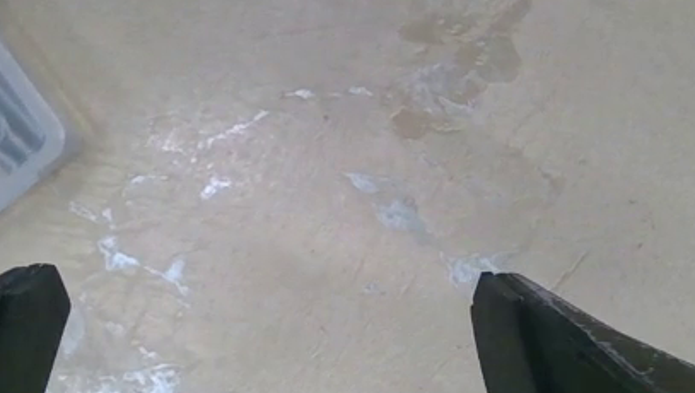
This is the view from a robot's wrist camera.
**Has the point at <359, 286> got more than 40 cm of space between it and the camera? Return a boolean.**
false

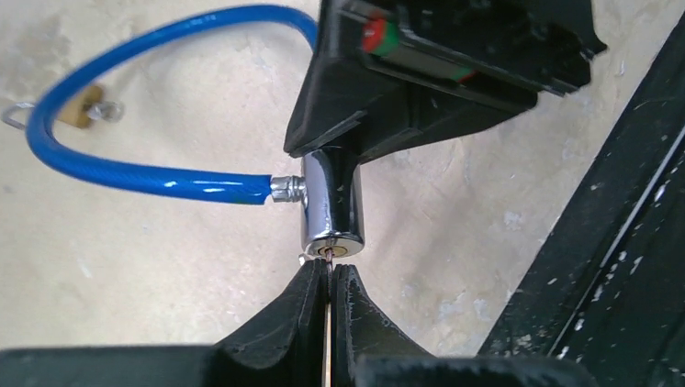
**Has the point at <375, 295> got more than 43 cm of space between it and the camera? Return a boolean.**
false

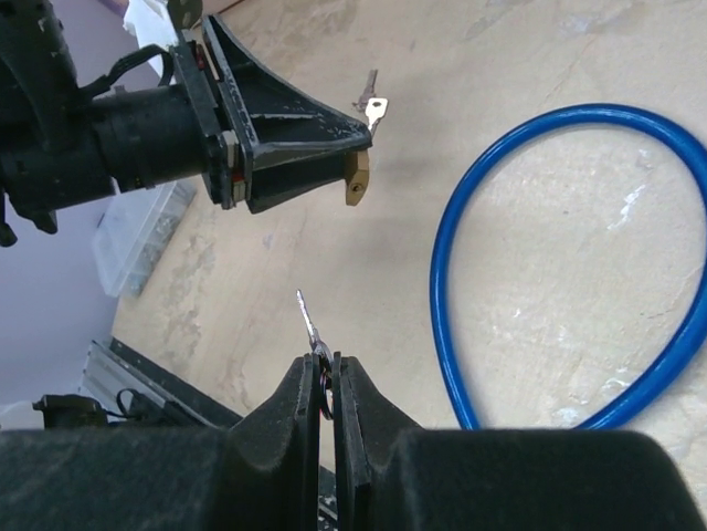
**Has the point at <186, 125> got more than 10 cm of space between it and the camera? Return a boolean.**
true

